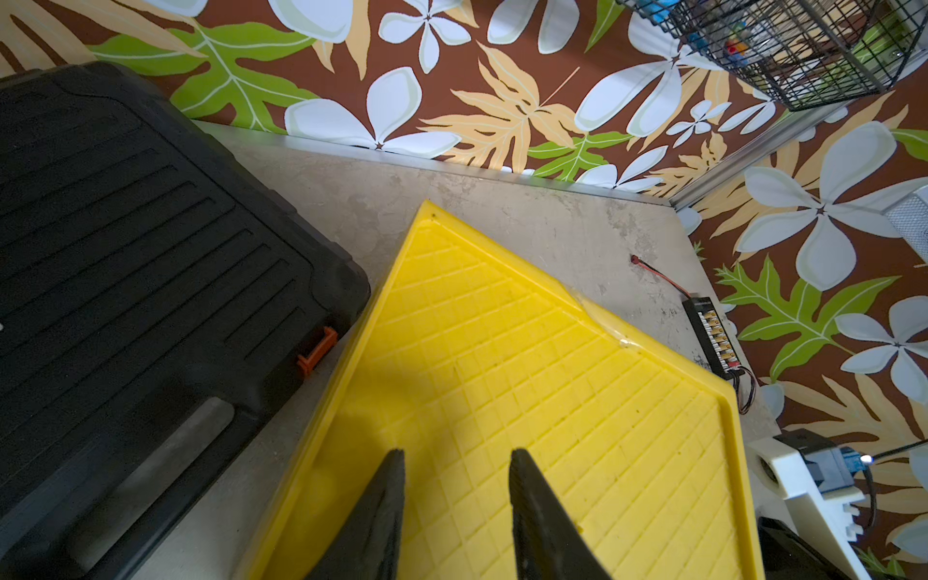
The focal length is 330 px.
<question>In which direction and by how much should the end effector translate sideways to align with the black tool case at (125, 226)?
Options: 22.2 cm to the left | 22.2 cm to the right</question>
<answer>22.2 cm to the left</answer>
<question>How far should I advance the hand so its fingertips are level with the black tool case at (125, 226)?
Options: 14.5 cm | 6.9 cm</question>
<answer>14.5 cm</answer>
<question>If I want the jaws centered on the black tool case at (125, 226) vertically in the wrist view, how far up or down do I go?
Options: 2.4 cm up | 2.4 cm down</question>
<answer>2.4 cm up</answer>
